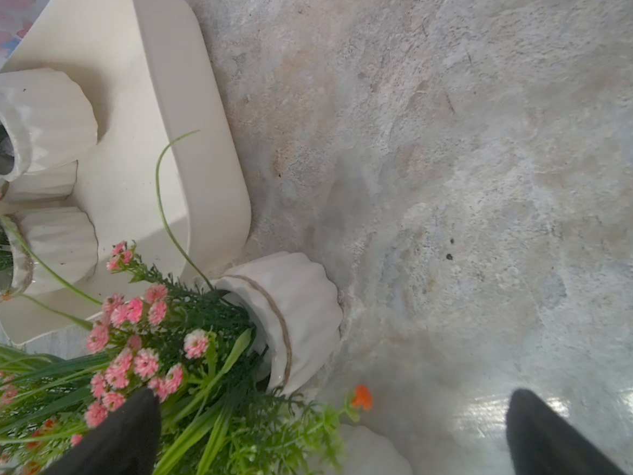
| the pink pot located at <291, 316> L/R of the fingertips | left |
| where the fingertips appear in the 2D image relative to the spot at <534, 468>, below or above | above |
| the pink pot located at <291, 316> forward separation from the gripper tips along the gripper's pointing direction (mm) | 125 |
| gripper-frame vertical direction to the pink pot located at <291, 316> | down |
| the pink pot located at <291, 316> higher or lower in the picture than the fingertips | higher |
